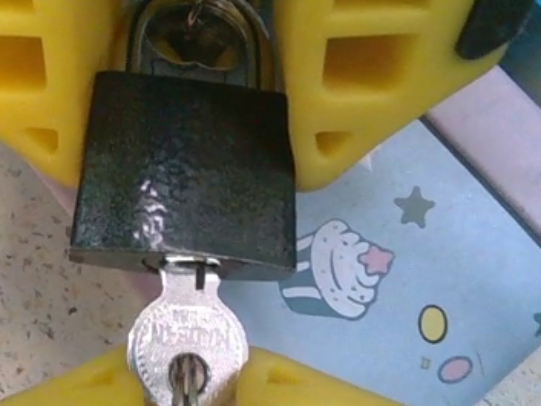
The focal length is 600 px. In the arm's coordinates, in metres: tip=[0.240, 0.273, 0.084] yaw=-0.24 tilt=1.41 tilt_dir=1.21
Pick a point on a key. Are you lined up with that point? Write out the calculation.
Key: at (184, 342)
Spot straight below the gripper: (192, 379)
Error right in the image: about -0.010 m
Error up in the image: about -0.004 m
Image right, in the arm's axes = (cos(yaw), sin(yaw)) = (cos(-0.24), sin(-0.24)) = (0.971, -0.238)
Image up, in the arm's axes = (-sin(yaw), cos(yaw)) = (0.238, 0.971)
Move = error right * image right + error up * image up = -0.010 * (0.971, -0.238) + (-0.004) * (0.238, 0.971) = (-0.011, -0.002) m
New position = tip + move = (0.240, 0.273) + (-0.011, -0.002) = (0.229, 0.271) m
Distance to move = sqrt((-0.011)^2 + (-0.002)^2) = 0.011 m
Lined up (within 0.02 m)? 0.011 < 0.02, so yes
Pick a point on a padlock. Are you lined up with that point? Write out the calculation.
Padlock: at (181, 189)
Spot straight below the gripper: (192, 379)
Error right in the image: about -0.020 m
Error up in the image: about 0.011 m
Image right, in the arm's axes = (cos(yaw), sin(yaw)) = (cos(-0.24), sin(-0.24)) = (0.971, -0.238)
Image up, in the arm's axes = (-sin(yaw), cos(yaw)) = (0.238, 0.971)
Move = error right * image right + error up * image up = -0.020 * (0.971, -0.238) + 0.011 * (0.238, 0.971) = (-0.017, 0.015) m
New position = tip + move = (0.240, 0.273) + (-0.017, 0.015) = (0.223, 0.288) m
Distance to move = sqrt((-0.017)^2 + 0.015^2) = 0.023 m
Lined up (within 0.02 m)? 0.023 >= 0.02, so no
